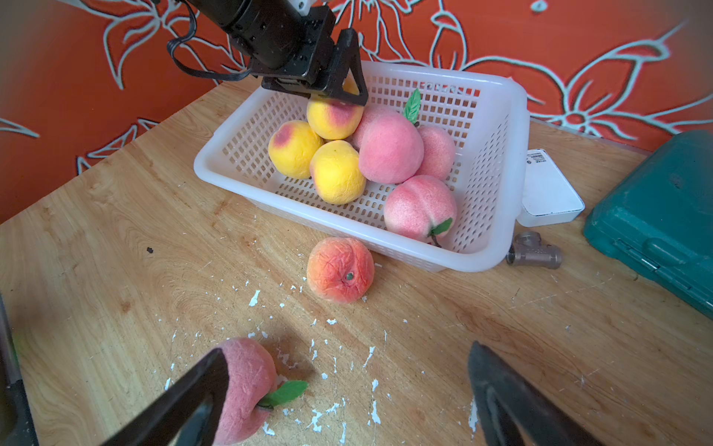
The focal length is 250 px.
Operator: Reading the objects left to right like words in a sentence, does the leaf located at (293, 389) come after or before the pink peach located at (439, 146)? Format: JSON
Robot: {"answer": "before"}
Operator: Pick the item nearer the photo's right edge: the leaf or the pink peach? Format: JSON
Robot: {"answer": "the pink peach"}
